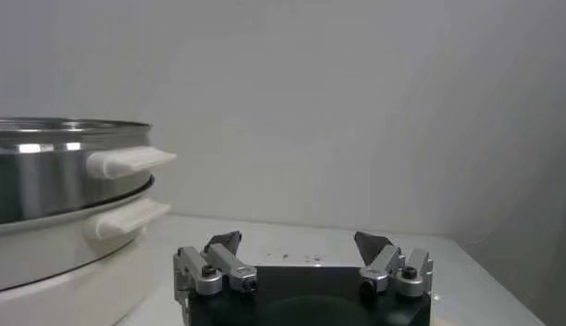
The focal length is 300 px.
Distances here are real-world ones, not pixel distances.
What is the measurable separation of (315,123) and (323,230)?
8.95 inches

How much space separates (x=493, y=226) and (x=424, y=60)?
1.209 ft

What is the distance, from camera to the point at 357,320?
4.91 inches

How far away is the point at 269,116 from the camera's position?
2.117ft

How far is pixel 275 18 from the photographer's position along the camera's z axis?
61.9cm

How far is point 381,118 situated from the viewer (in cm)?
61.3

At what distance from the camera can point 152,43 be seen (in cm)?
66.1

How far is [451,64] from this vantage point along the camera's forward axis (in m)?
0.58

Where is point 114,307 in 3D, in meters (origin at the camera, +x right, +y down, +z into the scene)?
(-0.184, 0.157, 0.327)

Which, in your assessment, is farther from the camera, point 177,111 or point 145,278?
point 177,111

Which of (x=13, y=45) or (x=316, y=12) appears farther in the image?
(x=13, y=45)

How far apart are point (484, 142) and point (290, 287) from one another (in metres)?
0.60

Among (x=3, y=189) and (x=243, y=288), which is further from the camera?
(x=3, y=189)

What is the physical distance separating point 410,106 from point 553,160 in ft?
0.98

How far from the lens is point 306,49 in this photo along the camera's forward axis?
613mm

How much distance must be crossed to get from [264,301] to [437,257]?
0.51 meters

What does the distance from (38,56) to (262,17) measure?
1.740ft

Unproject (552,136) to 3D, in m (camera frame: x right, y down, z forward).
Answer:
(0.522, -0.051, 0.579)

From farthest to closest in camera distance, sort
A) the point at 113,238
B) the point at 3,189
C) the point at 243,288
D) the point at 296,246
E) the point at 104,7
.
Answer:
the point at 104,7, the point at 296,246, the point at 113,238, the point at 3,189, the point at 243,288

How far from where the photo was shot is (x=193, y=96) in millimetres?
665

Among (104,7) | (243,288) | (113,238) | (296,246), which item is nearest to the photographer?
(243,288)

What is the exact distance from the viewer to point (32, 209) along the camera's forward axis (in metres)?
0.24

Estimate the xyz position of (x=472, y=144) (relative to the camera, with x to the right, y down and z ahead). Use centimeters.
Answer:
(37.8, -3.6, 59.9)
